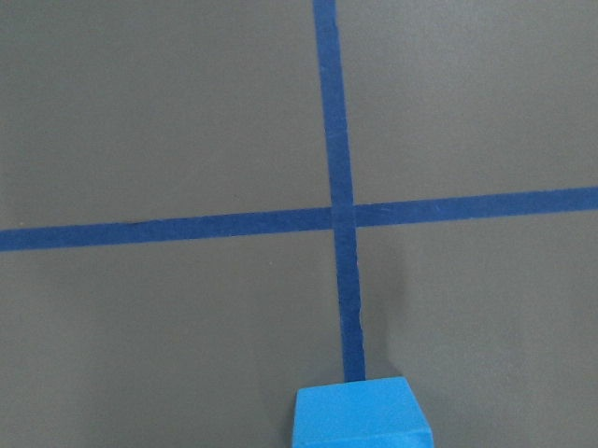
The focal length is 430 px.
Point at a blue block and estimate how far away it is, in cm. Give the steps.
Location: (375, 413)
Edge pixels: (295, 412), (421, 412)
Size in pixels = 421 - 295 = 126 px
Real size ~ 4.9 cm
Depth = focal length * real size / size in pixels = 430 * 4.9 / 126 = 16.7 cm
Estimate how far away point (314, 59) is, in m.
0.186
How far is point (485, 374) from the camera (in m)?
0.191
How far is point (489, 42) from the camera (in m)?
0.182
